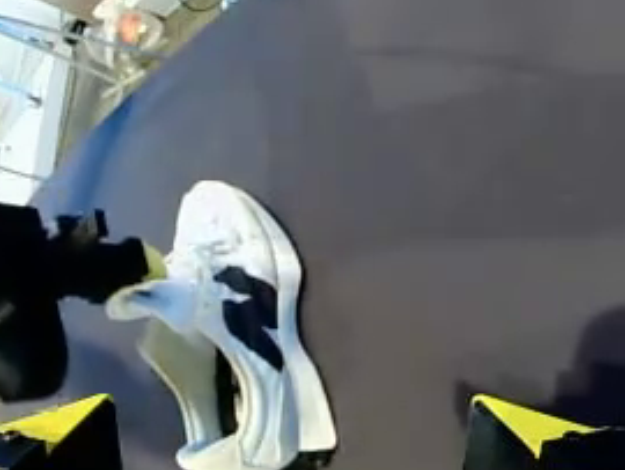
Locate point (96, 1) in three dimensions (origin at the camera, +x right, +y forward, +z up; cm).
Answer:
(-140.2, 270.3, 151.8)

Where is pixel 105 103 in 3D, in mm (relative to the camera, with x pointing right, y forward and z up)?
(-1194, 2579, 759)

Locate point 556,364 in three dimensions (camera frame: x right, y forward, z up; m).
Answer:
(0.162, 0.289, -0.087)

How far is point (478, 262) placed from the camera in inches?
13.40

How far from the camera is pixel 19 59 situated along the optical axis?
3074 mm

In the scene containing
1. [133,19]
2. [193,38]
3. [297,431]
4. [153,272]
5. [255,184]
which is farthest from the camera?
[133,19]

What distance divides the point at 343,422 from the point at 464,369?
11.2 cm

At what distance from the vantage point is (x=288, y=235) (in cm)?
45.9

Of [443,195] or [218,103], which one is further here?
[218,103]

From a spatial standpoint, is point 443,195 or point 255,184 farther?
point 255,184

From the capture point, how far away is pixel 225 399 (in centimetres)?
40.1

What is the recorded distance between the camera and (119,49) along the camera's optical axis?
246.9 cm

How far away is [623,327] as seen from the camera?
26.5 cm

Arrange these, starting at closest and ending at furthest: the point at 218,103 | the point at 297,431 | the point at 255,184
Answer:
the point at 297,431
the point at 255,184
the point at 218,103

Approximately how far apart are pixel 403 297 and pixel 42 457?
0.323 m

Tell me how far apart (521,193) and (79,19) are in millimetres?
3546

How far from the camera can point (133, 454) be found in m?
0.546

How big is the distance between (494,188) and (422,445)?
197mm

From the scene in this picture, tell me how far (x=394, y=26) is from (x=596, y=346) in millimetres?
328

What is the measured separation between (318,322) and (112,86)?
8.597 feet

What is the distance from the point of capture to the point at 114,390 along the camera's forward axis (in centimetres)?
59.5

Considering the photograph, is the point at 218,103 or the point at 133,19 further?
the point at 133,19

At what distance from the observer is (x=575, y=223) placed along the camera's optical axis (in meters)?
0.300
